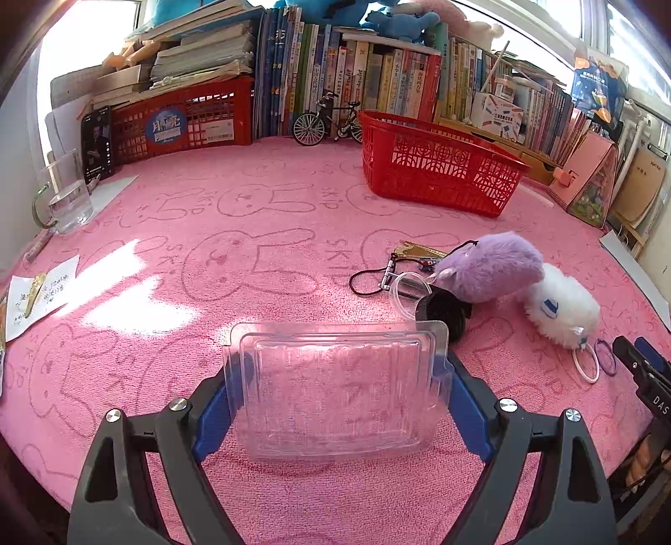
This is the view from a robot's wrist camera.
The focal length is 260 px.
**Question:** Is it the red crate at pixel column 176, row 122 or the red basket at pixel column 436, row 176 that's farther from the camera?
**Answer:** From the camera's viewpoint, the farther of the red crate at pixel column 176, row 122 and the red basket at pixel column 436, row 176 is the red crate.

**Question:** Estimate the depth separation of the black round lid at pixel column 440, row 308 relative to the spot at pixel column 408, row 401. A rough figure will do.
**Answer:** The additional distance from the camera to the black round lid at pixel column 440, row 308, beyond the spot at pixel column 408, row 401, is 40 millimetres.

**Question:** Tell me how far into the scene the purple plush at pixel column 491, row 268 sits, measured from the camera. A rough figure will do.
**Answer:** Along the camera's viewing axis, the purple plush at pixel column 491, row 268 is 116 millimetres out.

**Question:** What distance separates the keychain at pixel column 390, row 277 from the camera? A rough figure will do.
**Answer:** The keychain at pixel column 390, row 277 is at a depth of 176 millimetres.

**Question:** The spot at pixel column 307, row 280 closer than the spot at pixel column 307, row 150? Answer yes or no.
**Answer:** Yes.

